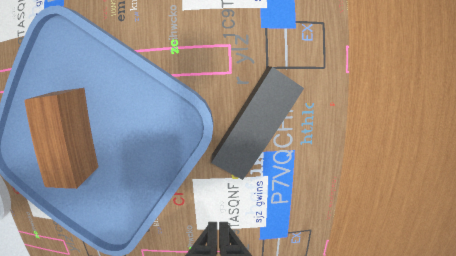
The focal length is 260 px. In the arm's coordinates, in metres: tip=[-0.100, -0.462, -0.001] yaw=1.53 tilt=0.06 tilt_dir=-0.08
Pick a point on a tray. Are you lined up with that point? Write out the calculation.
Tray: at (121, 126)
Spot straight below the gripper: (218, 163)
Error right in the picture ≈ -0.093 m
Error up in the picture ≈ 0.028 m
Picture right, in the arm's axes = (cos(yaw), sin(yaw)) = (cos(1.53), sin(1.53)) = (0.041, 0.999)
Picture up, in the arm's axes = (-sin(yaw), cos(yaw)) = (-0.999, 0.041)
Move = error right * picture right + error up * picture up = -0.093 * (0.041, 0.999) + 0.028 * (-0.999, 0.041) = (-0.032, -0.092) m
Goal = tip + move = (-0.100, -0.462) + (-0.032, -0.092) = (-0.132, -0.554) m
Distance to move = sqrt((-0.032)^2 + (-0.092)^2) = 0.097 m
Lined up (within 0.02 m)? 0.097 >= 0.02, so no
